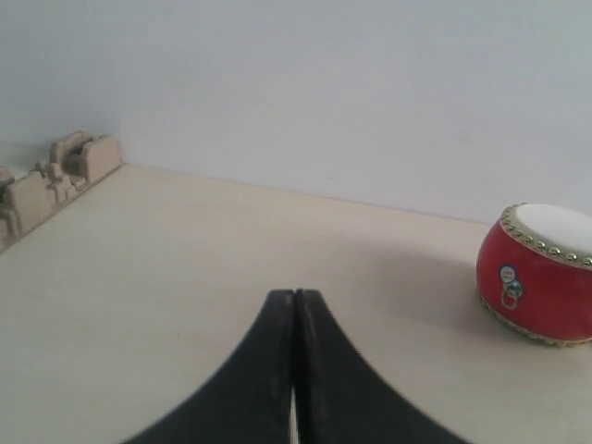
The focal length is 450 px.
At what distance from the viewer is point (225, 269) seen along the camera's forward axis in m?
0.494

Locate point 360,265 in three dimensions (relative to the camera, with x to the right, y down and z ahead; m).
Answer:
(0.077, 0.074, 0.532)

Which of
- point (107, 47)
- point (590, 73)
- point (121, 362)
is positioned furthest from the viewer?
point (107, 47)

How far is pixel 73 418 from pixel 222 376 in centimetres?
30.2

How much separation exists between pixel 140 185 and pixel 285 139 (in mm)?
220

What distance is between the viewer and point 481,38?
568 millimetres

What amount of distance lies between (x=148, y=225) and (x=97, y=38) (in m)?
0.280

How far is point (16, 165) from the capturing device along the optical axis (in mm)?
667

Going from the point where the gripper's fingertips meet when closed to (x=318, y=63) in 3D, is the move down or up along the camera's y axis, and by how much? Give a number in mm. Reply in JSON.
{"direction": "up", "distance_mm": 216}

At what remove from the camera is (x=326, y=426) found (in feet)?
0.204

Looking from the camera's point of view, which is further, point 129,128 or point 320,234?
point 129,128

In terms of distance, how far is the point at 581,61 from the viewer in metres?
0.562

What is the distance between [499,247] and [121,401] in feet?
1.181

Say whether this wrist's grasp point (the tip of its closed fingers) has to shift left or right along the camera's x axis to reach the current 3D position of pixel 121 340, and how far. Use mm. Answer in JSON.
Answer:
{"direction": "left", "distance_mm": 146}

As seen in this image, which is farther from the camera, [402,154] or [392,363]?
[402,154]

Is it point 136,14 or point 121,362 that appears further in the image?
point 136,14

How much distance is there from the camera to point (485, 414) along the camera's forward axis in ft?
1.174

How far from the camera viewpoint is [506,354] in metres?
0.422

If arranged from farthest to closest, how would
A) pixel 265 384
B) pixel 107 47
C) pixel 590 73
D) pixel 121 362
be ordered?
pixel 107 47, pixel 590 73, pixel 121 362, pixel 265 384

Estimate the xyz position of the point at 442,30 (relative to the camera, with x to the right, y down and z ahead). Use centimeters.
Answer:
(18.4, -21.2, 57.0)

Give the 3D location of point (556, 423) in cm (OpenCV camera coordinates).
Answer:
(20.4, 17.2, 35.7)

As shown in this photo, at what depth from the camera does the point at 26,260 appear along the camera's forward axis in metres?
0.471

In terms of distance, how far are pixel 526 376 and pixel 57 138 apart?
0.695m

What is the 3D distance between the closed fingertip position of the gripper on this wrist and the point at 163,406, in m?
0.260

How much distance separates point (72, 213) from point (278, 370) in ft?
1.836

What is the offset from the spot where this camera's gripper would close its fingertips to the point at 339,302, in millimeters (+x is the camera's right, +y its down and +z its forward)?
(45, 71, 345)

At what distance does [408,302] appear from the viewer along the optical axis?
476 mm
